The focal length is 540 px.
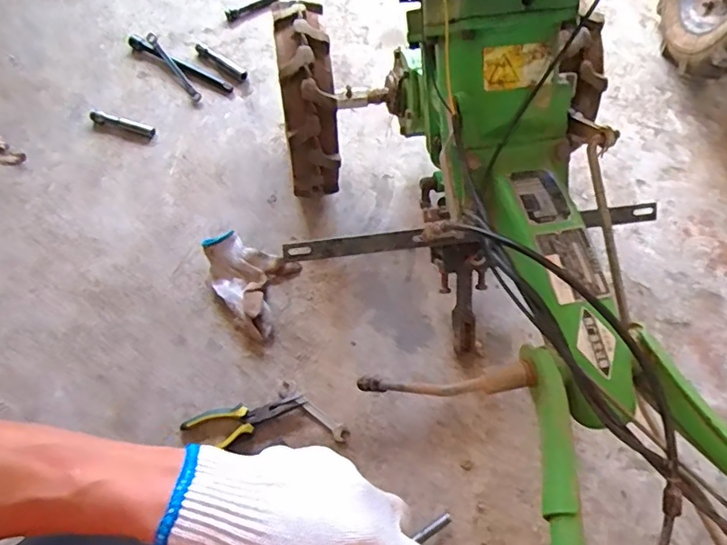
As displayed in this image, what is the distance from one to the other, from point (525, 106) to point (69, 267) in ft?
2.60

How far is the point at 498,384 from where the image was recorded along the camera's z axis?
19.83 inches

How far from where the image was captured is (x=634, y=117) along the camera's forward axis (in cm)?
114.4

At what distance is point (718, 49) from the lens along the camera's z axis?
101.9 cm

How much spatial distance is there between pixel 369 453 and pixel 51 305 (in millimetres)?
579

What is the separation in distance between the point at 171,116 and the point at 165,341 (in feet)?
1.58

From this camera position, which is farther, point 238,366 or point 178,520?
point 238,366

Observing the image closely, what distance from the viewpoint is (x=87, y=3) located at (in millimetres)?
1202

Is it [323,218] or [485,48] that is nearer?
[485,48]

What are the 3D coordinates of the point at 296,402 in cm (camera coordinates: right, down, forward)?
(-10.5, 20.5, 85.0)

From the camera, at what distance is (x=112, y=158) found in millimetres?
1034

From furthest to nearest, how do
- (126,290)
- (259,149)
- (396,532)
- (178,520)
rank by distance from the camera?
1. (259,149)
2. (126,290)
3. (396,532)
4. (178,520)

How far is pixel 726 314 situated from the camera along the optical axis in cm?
95.9

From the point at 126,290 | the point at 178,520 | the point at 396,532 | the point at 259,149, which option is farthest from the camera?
the point at 259,149

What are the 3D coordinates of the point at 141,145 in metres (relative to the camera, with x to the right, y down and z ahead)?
(-0.431, -0.246, 1.051)

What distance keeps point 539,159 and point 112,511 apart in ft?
1.76

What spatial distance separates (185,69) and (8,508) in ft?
3.37

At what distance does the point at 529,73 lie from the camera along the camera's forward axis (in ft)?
1.88

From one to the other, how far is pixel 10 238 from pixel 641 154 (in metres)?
1.23

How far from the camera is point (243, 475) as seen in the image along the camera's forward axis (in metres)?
0.32

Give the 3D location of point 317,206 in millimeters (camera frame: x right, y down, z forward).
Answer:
(-86, -124, 1014)

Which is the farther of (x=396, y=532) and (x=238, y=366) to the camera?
(x=238, y=366)

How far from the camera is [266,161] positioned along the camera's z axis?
1.04 m
